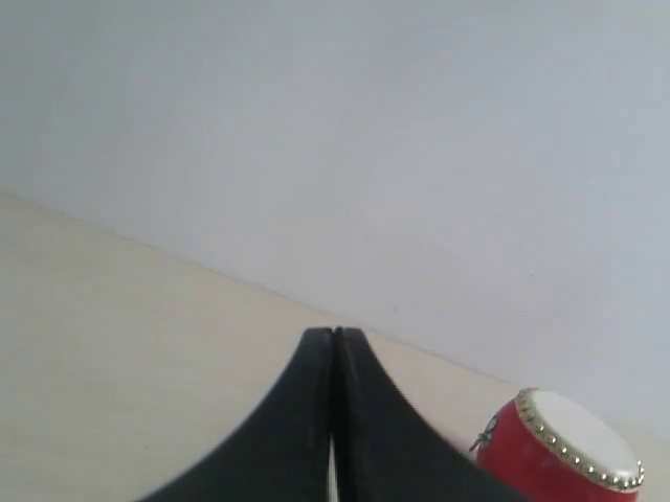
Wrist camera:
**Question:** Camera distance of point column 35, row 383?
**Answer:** 403 millimetres.

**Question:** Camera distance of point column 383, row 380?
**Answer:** 92 millimetres.

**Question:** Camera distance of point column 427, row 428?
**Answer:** 76 millimetres.

